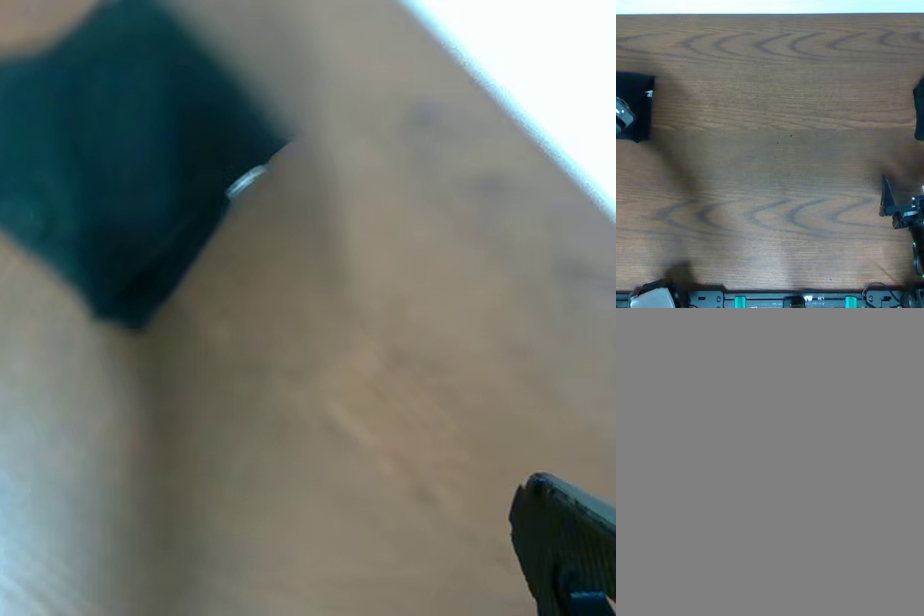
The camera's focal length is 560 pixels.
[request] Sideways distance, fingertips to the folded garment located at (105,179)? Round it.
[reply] left by 8 cm
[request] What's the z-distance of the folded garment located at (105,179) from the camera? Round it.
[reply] 32 cm
